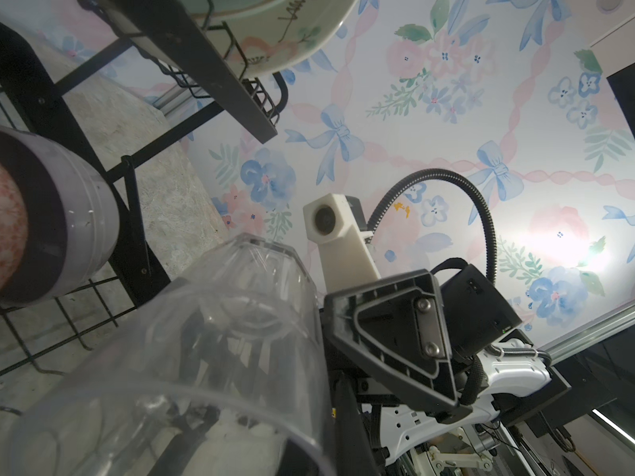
- dist the surface at (72, 44) to the surface at (398, 290) (centimetres): 66.5
- the surface at (295, 172) or the surface at (398, 290) farther away: surface at (295, 172)
- the surface at (72, 44) distance to camera (centimetres): 47.6
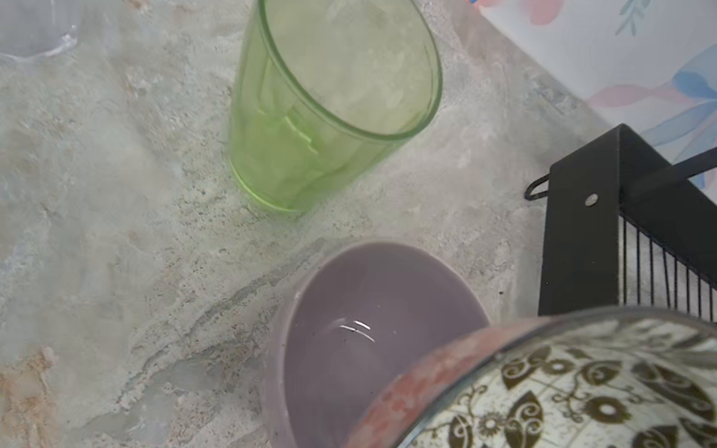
- dist the surface at (468, 68) to the surface at (39, 380) (centimetres): 35.6
- the surface at (180, 248) or the surface at (650, 411) farther away: surface at (180, 248)
- the surface at (152, 279) distance to camera (centimetres): 19.2
